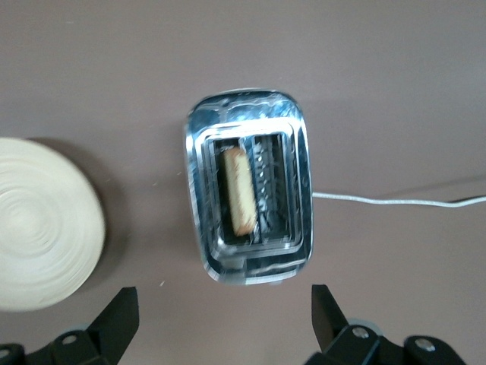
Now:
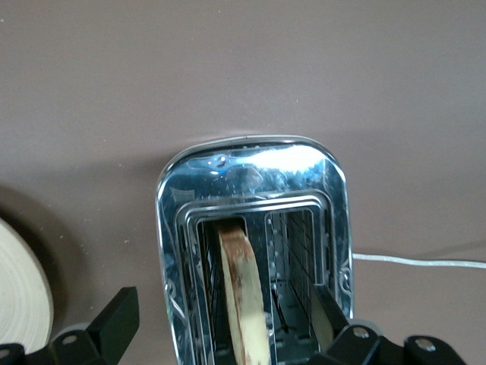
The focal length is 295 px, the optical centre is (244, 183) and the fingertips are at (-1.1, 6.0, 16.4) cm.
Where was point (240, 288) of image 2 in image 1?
[237, 170]
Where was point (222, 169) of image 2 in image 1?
[227, 107]
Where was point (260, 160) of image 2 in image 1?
[250, 101]
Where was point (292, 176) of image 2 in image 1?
[269, 112]
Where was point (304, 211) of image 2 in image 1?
[278, 134]
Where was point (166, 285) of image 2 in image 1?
[191, 181]
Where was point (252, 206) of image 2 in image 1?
[245, 131]
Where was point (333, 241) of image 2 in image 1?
[296, 155]
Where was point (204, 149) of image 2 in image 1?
[215, 95]
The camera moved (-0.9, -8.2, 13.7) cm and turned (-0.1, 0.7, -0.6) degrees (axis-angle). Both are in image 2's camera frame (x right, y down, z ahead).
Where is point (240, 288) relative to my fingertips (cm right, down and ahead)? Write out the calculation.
Match in image 1: (237, 170)
Lens distortion: small
Corrected for the turn = (237, 170) rotated by (0.1, -0.7, 0.6) degrees = (234, 169)
Parallax in y = 169 - 288 = -119 px
Pixels from centre = 169 - 183 = -14 px
Depth = (focal length × move down - pixels from centre × move ahead) / parallax = (295 × (-8.2) - (-14) × 13.7) / (-119) = (-2419 - (-191.8)) / (-119) = -2227.2 / (-119) = 18.7 cm
Right of the camera = (x - centre x) × depth / focal length = (240 - 244) × 18.7 / 295 = -0.3 cm
Down from the camera = (y - centre y) × depth / focal length = (288 - 183) × 18.7 / 295 = 6.7 cm
Offset = (right, down, depth) - fingertips = (-0.3, 6.7, 18.7) - (-1.1, 6.0, 16.4) = (0.8, 0.7, 2.3) cm
Between the fingers? no
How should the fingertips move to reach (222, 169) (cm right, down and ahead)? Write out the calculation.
Match in image 1: (227, 107)
Lens distortion: small
Corrected for the turn = (227, 107) rotated by (0.1, -0.7, 0.6) degrees = (224, 106)
Parallax in y = 106 - 169 = -63 px
Pixels from centre = 106 - 183 = -77 px
Depth = (focal length × move down - pixels from centre × move ahead) / parallax = (295 × (-8.2) - (-77) × 13.7) / (-63) = (-2419 - (-1054.9)) / (-63) = -1364.1 / (-63) = 21.7 cm
Right of the camera = (x - centre x) × depth / focal length = (222 - 244) × 21.7 / 295 = -1.6 cm
Down from the camera = (y - centre y) × depth / focal length = (169 - 183) × 21.7 / 295 = -1.0 cm
Offset = (right, down, depth) - fingertips = (-1.6, -1.0, 21.7) - (-1.1, 6.0, 16.4) = (-0.5, -7.0, 5.3) cm
Between the fingers? no
